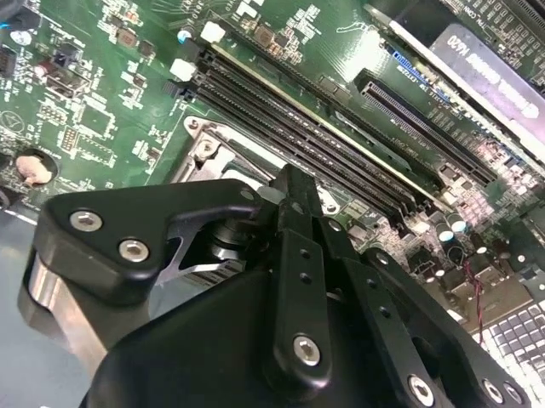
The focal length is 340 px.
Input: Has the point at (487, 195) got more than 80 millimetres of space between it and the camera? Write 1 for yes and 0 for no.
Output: 1
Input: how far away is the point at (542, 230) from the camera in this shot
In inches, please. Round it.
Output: 8
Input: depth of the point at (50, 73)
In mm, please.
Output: 158
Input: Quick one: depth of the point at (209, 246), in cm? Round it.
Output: 11
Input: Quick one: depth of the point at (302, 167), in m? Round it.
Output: 0.19
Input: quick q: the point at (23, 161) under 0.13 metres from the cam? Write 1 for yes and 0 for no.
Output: 0
